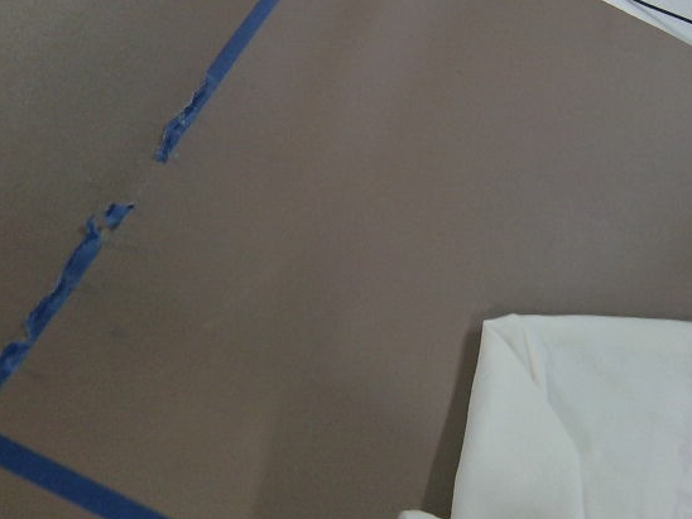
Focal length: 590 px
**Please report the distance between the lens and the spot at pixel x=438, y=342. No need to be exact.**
Around 28 cm

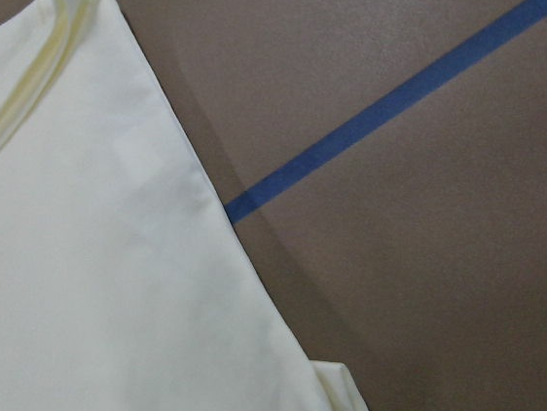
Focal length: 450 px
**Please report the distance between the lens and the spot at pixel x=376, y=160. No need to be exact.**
Around 18 cm

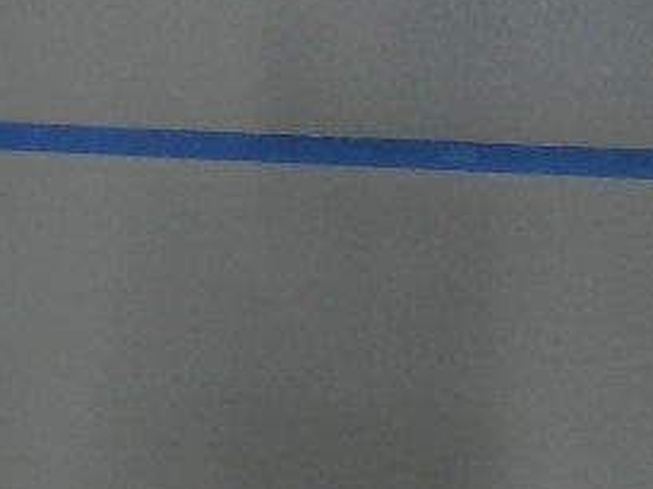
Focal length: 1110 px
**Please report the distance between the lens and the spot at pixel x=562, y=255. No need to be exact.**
Around 36 cm

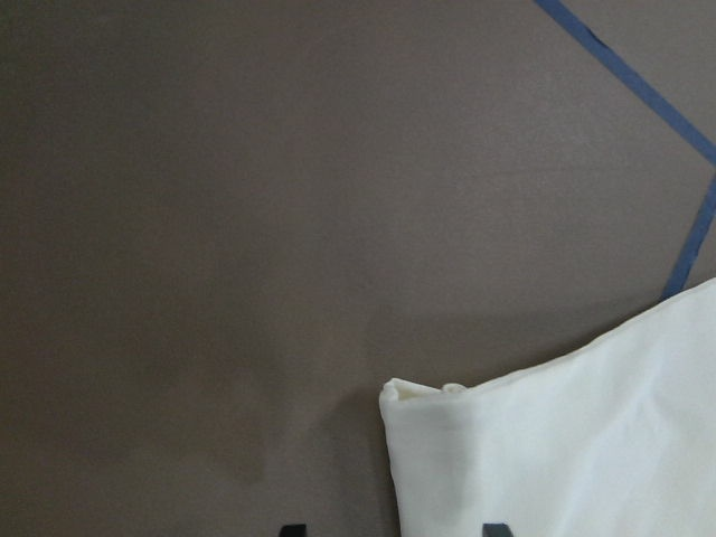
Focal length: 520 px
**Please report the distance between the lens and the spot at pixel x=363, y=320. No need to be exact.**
Around 20 cm

